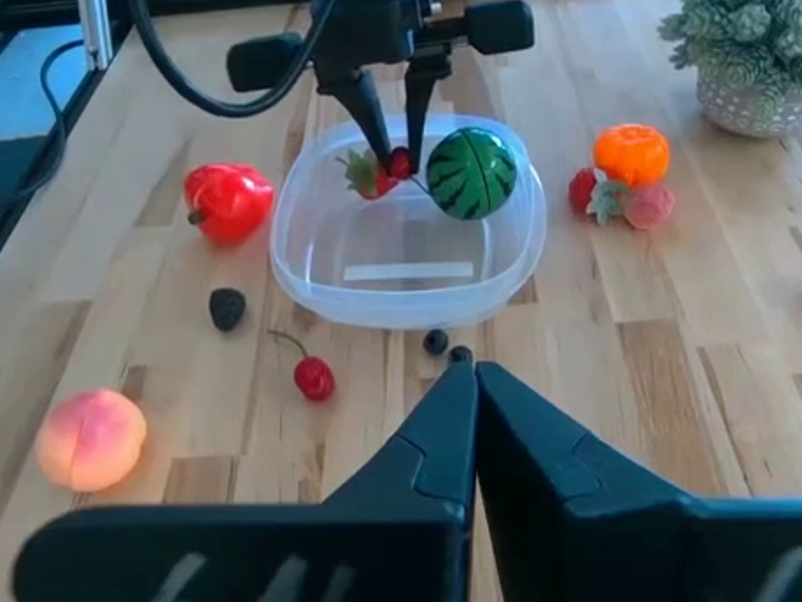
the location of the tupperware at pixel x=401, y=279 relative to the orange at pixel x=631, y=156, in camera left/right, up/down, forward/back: 16 centimeters to the left, 9 centimeters down and 1 centimeter back
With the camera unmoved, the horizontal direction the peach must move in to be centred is right.
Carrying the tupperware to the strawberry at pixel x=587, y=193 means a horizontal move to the right in the frame.
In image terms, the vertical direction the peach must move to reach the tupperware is up.
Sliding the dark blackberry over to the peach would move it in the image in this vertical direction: down.
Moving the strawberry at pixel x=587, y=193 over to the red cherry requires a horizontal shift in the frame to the left.
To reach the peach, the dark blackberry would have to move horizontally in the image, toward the left.
